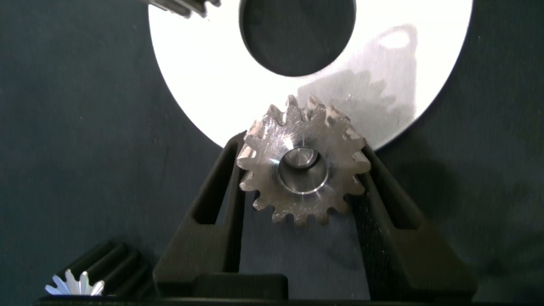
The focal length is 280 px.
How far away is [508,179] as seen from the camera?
0.417 feet

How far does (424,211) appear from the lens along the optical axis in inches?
5.38

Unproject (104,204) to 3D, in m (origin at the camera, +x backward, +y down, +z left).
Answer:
(-0.167, 0.032, 0.102)

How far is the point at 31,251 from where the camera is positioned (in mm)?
187

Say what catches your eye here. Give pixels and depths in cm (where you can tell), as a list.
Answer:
- smaller gear (76, 284): 14.6 cm
- white ring plate (212, 76)
- larger gear (302, 174): 10.3 cm

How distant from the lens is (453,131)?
0.13 meters

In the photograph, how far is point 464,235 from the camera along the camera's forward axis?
13.6cm

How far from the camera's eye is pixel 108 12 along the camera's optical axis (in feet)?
0.46

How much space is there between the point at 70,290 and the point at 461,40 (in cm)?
22.6

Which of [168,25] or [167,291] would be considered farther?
[168,25]

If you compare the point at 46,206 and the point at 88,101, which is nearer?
the point at 88,101

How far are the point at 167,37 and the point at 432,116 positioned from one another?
130 millimetres

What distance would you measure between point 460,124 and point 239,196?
0.11m

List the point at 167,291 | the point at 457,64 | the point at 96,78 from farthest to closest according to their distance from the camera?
the point at 96,78 > the point at 457,64 > the point at 167,291

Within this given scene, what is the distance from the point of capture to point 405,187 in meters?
0.14

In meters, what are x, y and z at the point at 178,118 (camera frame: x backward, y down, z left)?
(-0.146, -0.018, 0.049)

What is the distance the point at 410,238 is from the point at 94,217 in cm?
17.8

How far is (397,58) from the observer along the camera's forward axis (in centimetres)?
11.9
